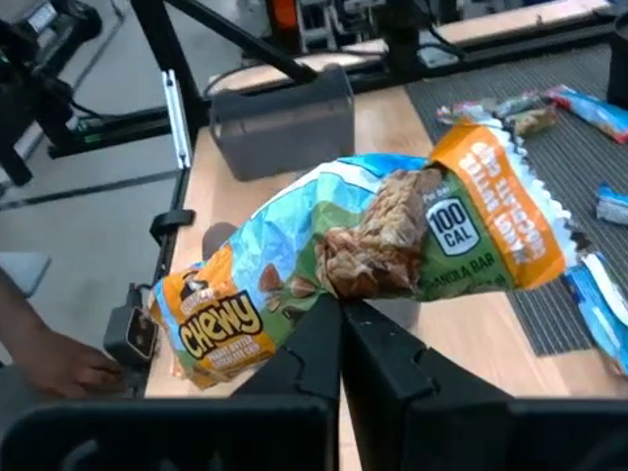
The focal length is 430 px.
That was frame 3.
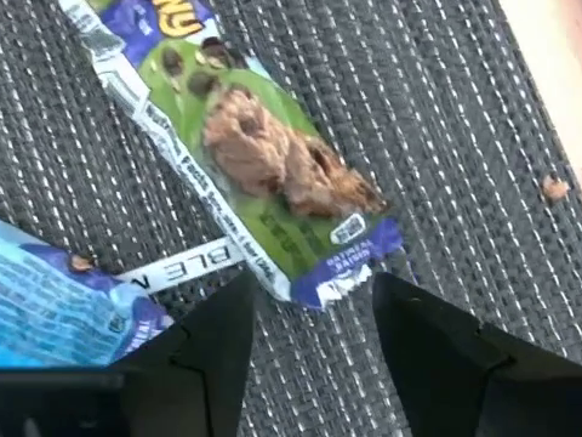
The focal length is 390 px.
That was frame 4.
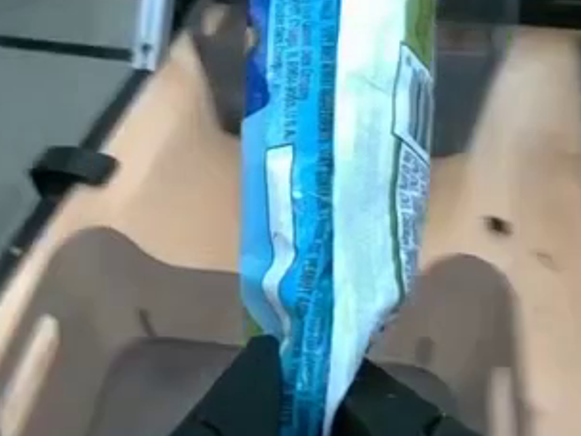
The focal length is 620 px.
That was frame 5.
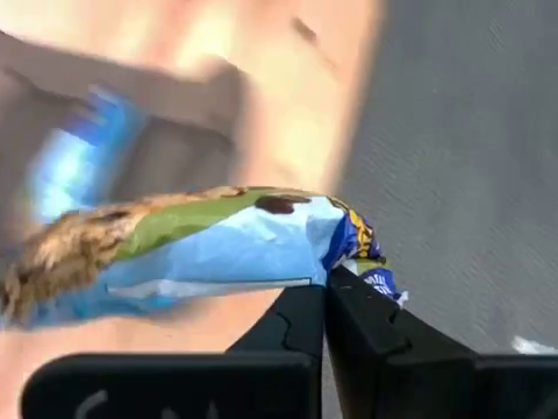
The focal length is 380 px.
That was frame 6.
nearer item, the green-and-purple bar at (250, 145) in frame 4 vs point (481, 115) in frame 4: the green-and-purple bar at (250, 145) in frame 4
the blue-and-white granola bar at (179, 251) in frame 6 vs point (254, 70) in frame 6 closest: the blue-and-white granola bar at (179, 251) in frame 6
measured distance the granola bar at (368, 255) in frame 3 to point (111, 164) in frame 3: 286.1 centimeters
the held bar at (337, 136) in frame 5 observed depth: 8.3 centimeters
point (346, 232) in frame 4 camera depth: 12.0 centimeters
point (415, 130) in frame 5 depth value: 8.7 centimeters
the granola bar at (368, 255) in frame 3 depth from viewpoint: 10.1 centimeters
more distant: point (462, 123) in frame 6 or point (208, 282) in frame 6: point (462, 123) in frame 6
